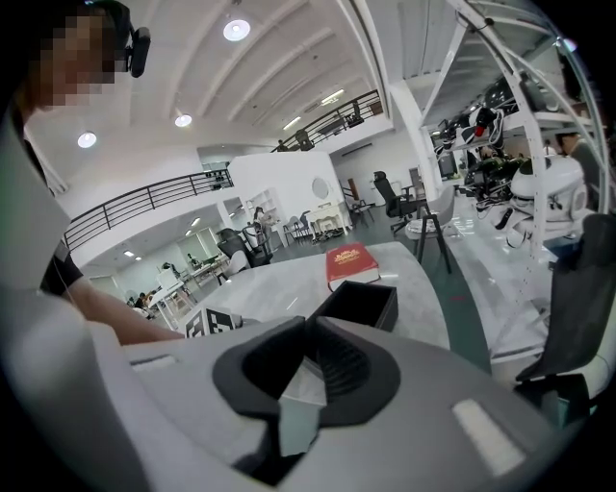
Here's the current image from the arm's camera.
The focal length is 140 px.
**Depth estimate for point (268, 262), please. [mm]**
About 2507 mm

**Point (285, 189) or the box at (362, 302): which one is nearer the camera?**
The box at (362, 302)

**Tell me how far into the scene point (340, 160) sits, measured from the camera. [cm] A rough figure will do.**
About 528 cm

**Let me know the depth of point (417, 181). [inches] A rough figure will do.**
About 173 in

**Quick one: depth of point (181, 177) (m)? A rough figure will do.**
About 3.95 m

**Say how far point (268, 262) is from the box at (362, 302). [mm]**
About 2346 mm

